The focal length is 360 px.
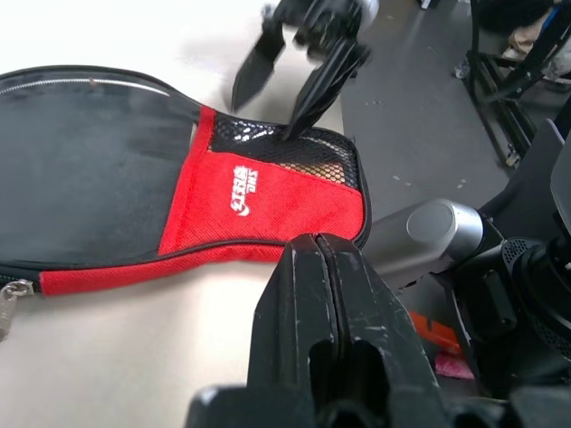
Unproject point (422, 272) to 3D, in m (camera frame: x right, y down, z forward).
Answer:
(0.175, 0.075, 0.455)

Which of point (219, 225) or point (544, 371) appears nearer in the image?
point (219, 225)

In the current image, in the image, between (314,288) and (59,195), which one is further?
(59,195)

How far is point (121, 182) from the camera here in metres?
0.231

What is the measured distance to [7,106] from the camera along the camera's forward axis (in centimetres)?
24.4

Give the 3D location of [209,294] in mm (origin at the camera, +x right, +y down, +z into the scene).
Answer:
(-44, 47, 207)

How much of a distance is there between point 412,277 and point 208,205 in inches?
13.36

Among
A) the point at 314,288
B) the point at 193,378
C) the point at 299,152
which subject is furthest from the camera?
the point at 299,152

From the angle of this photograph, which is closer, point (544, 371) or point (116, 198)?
point (116, 198)

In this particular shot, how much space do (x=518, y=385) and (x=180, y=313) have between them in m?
0.331

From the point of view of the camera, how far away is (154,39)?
0.360 metres

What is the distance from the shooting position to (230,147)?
25.7cm

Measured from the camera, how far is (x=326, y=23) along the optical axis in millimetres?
256

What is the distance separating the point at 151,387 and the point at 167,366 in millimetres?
12

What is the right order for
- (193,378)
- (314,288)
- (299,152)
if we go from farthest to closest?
1. (299,152)
2. (193,378)
3. (314,288)

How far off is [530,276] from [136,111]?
1.215ft

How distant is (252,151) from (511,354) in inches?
12.25

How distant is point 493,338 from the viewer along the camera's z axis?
35.6cm

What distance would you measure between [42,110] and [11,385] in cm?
17.9

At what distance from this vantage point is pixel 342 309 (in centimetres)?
6.4

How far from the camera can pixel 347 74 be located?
267 millimetres

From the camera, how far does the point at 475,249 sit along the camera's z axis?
41.7 cm

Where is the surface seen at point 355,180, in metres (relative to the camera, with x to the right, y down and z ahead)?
(0.051, -0.025, 0.260)
